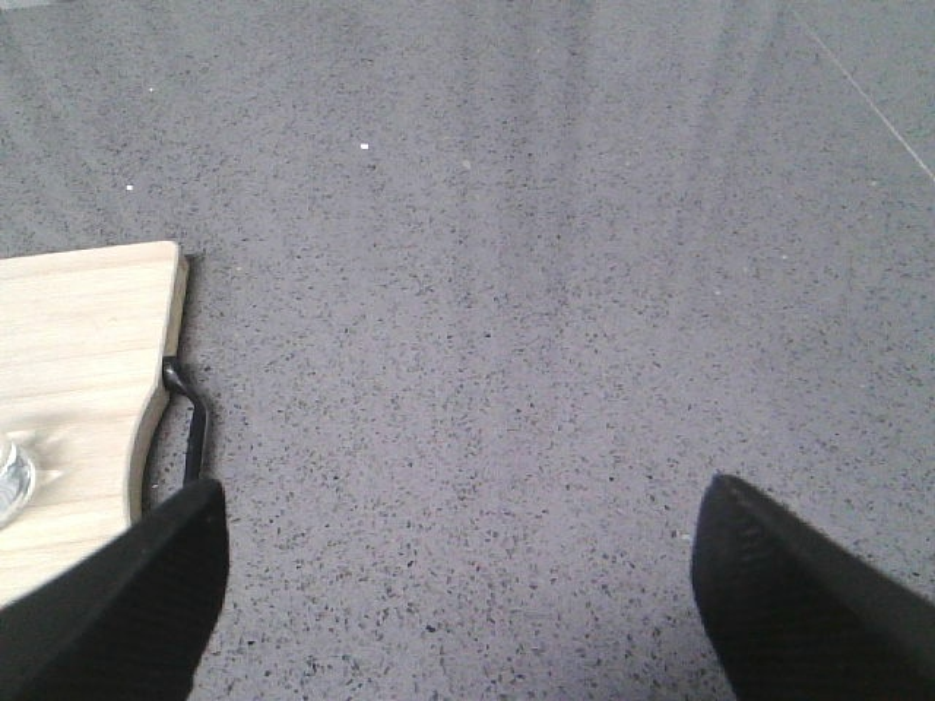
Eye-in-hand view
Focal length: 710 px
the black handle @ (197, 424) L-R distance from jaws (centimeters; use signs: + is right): -13
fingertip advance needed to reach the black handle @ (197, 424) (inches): 8
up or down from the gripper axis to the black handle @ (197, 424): down
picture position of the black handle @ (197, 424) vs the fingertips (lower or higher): higher
